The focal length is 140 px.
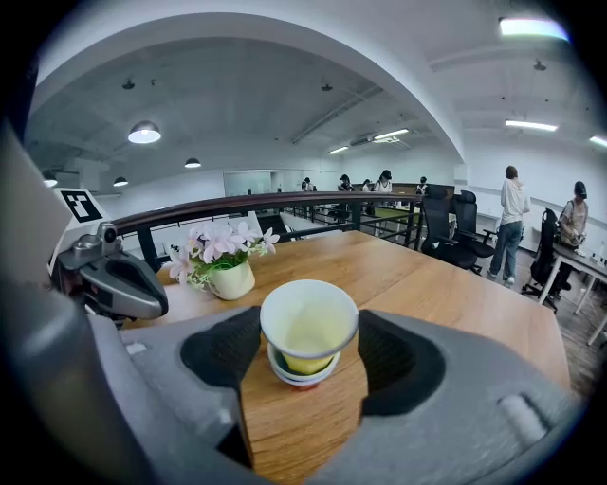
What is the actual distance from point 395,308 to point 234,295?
0.370 m

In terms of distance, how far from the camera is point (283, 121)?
3.780 meters

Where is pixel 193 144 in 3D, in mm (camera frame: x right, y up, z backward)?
(-3833, 3184, -3530)

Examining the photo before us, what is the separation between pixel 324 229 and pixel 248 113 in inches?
174.59

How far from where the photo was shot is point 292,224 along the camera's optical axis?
4582 millimetres

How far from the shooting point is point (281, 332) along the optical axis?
100 millimetres

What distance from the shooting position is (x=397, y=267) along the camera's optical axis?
17.01 inches

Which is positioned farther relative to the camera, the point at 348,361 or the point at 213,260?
the point at 213,260

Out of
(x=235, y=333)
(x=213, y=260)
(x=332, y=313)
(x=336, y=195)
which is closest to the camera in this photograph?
(x=235, y=333)

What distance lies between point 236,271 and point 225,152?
5.777 meters

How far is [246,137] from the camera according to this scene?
430.7cm

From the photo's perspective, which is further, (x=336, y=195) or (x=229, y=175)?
(x=229, y=175)

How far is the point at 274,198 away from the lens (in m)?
0.694

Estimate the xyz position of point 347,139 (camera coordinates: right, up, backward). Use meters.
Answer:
(1.627, 4.006, -4.988)

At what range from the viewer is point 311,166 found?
5.823 metres

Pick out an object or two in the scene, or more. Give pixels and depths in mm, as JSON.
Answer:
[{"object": "cup", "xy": [309, 328], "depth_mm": 109}]

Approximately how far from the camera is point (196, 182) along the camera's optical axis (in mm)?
4252

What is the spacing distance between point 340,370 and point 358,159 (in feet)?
22.815
